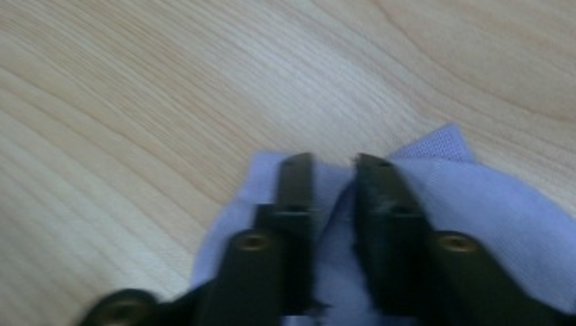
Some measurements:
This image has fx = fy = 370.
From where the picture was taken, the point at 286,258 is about 71 mm away.
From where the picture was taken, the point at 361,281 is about 92 mm away.
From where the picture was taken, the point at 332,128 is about 131 mm away.
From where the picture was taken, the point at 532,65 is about 127 mm away.
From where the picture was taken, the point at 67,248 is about 131 mm away.
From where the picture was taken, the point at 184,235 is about 127 mm away.
